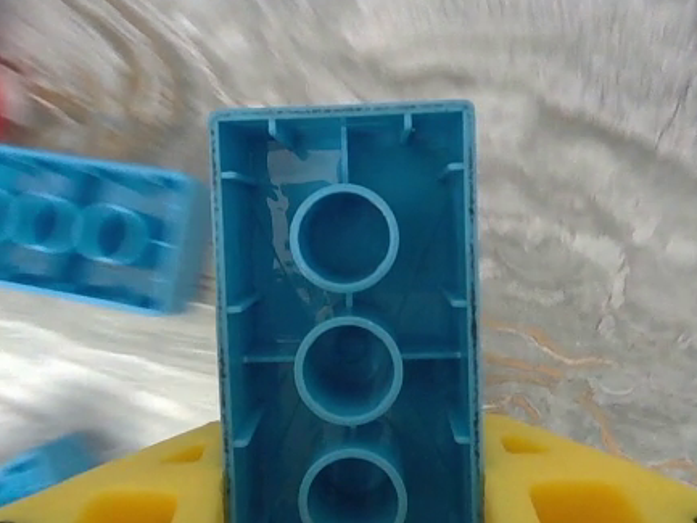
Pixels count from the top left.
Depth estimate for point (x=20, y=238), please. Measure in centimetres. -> Roughly 13.9 cm from the viewpoint.
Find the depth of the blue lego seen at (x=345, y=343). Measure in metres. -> It's 0.085 m away.
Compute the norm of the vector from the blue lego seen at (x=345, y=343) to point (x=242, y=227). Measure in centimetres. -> Somewhere around 2.1 cm.
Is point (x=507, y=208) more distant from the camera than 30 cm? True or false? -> false
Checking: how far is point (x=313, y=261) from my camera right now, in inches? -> Estimated at 3.2 in.
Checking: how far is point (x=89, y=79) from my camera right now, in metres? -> Its depth is about 0.165 m.
